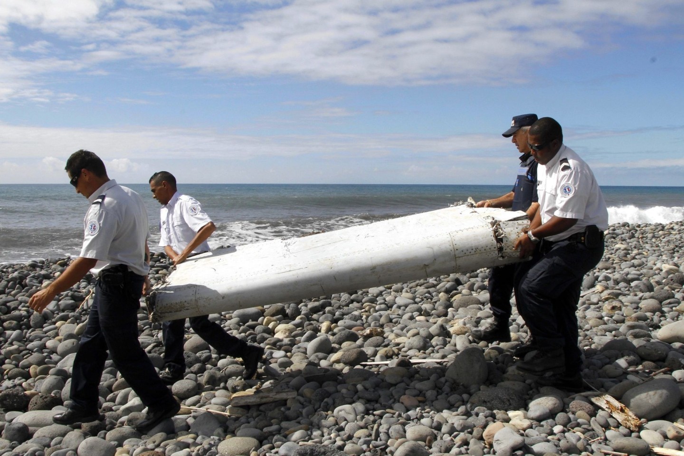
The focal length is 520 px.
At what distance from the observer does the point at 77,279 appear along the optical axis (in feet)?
11.4

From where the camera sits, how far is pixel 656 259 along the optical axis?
368 inches

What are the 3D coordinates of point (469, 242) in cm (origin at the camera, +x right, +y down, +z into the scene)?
(97, 11, 397)

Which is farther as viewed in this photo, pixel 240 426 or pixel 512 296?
pixel 512 296

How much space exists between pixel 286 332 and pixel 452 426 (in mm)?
2891

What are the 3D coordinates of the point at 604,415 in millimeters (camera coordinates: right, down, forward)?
(1718, 1227, 3418)

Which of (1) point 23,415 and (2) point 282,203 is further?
(2) point 282,203

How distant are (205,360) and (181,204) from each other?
1.58 metres

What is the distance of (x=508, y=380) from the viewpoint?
4000mm

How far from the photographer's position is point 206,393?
443 centimetres

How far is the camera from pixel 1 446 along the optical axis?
3637mm

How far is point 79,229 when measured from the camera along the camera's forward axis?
63.8ft

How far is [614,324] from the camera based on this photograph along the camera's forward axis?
5422mm

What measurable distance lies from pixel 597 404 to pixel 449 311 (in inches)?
121

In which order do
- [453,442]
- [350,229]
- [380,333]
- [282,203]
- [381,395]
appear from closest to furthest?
1. [453,442]
2. [381,395]
3. [350,229]
4. [380,333]
5. [282,203]

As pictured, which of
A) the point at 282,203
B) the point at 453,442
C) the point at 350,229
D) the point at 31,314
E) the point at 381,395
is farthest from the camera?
the point at 282,203

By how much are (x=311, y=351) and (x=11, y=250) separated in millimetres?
13271

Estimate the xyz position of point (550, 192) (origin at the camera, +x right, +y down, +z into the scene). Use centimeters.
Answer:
(145, -25, 364)

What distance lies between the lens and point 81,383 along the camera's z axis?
3805mm

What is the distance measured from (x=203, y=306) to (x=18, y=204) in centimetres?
3604

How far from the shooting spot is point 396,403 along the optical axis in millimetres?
3898

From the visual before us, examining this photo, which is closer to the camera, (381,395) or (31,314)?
(381,395)

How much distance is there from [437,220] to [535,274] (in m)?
0.98
